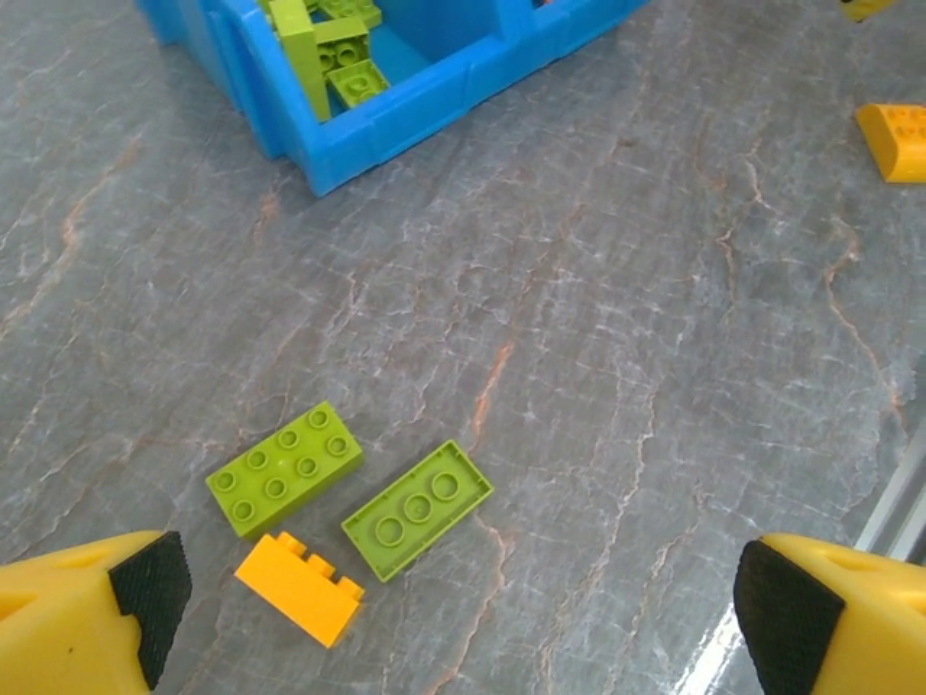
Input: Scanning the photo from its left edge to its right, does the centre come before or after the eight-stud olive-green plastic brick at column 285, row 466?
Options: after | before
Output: after
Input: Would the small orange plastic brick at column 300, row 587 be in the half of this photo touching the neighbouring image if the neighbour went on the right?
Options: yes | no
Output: no
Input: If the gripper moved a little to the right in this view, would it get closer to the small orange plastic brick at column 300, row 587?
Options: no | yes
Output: no
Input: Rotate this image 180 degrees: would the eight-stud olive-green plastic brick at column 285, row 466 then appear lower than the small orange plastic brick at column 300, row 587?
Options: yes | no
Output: yes
